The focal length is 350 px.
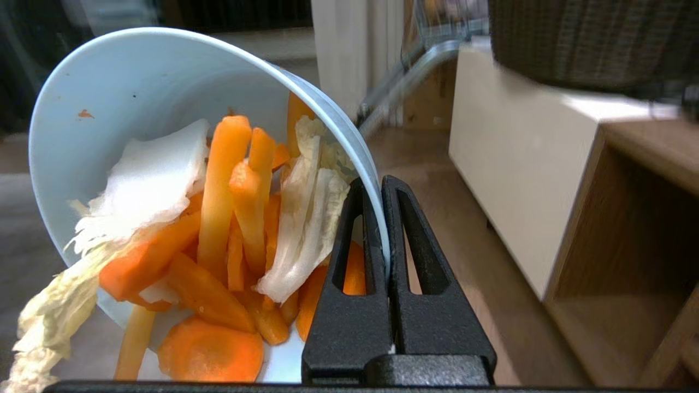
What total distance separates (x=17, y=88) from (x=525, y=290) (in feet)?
7.628

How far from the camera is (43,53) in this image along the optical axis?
1645 mm

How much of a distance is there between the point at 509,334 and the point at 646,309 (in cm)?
25.3

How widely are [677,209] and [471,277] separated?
47.2cm

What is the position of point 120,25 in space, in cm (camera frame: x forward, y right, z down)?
(160.2, -106.6, -80.1)

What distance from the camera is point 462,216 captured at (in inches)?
43.54

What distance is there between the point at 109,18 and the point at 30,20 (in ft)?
1.115

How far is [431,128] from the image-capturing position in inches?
61.27

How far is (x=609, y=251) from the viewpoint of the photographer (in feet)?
1.631

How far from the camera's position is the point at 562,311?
54.7 centimetres

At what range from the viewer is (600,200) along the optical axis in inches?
17.92

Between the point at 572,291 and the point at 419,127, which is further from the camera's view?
the point at 419,127

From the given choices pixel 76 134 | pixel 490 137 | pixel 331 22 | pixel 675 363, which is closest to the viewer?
pixel 76 134

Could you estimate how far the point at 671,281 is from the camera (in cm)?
51.9

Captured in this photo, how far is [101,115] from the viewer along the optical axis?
134 millimetres

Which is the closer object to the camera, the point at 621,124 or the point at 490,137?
the point at 621,124

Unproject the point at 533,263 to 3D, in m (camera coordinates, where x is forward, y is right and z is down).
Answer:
(0.614, 0.319, 0.113)
